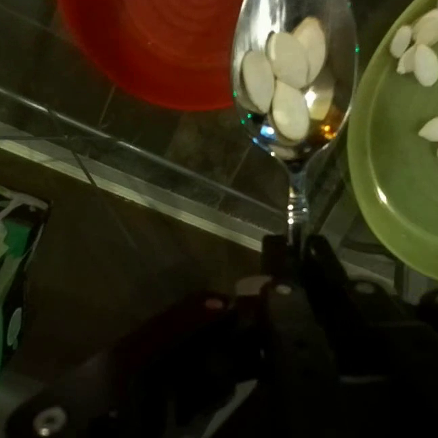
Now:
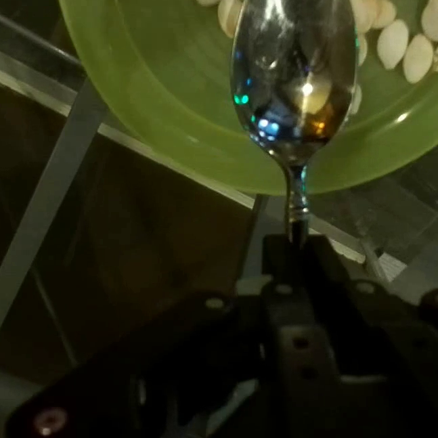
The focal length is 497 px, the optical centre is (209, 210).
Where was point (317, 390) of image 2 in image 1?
on the gripper
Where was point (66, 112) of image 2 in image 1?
hidden
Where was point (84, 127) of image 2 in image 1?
hidden
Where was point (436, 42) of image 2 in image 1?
out of view
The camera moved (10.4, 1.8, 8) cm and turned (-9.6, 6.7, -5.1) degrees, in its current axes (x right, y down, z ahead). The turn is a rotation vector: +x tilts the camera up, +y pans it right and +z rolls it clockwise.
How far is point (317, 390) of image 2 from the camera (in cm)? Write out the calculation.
In image 1: it moves with the camera, so can't triangulate
Estimated depth: about 8.4 cm
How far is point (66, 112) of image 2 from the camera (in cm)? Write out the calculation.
In image 1: hidden, so can't triangulate
Estimated depth: about 25.0 cm
